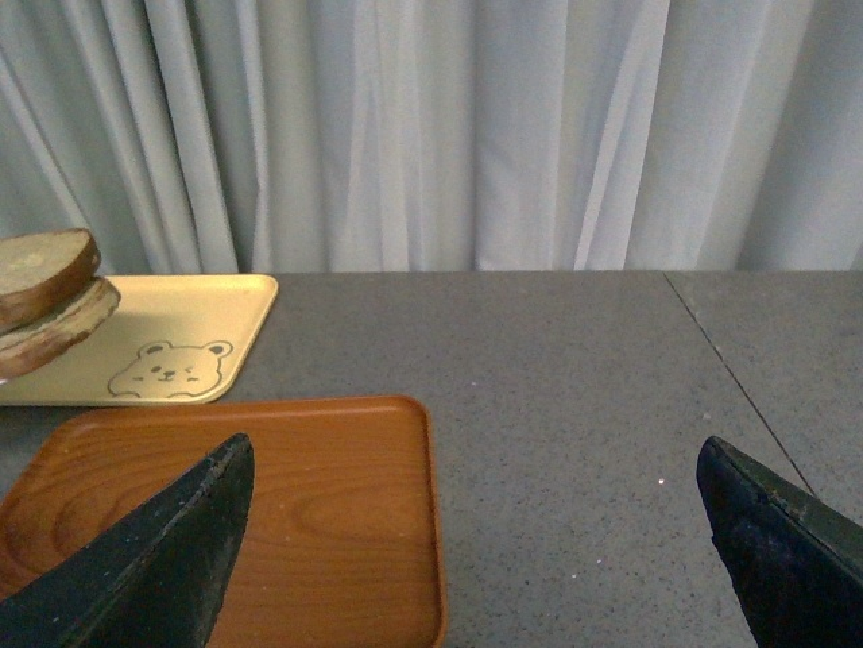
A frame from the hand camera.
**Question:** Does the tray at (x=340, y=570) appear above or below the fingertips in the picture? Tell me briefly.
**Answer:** In the picture, the tray at (x=340, y=570) is below the fingertips.

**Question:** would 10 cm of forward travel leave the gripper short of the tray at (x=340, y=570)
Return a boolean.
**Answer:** true

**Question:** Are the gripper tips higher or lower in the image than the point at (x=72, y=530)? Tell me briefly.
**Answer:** In the image, the gripper tips appear higher than the point at (x=72, y=530).

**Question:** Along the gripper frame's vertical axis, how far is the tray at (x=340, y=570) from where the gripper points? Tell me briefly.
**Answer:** It's 23.3 cm down in the gripper's frame.

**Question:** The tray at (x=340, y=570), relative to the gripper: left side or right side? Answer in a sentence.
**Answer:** To bring the tool in line with the tray at (x=340, y=570), nudge it left.

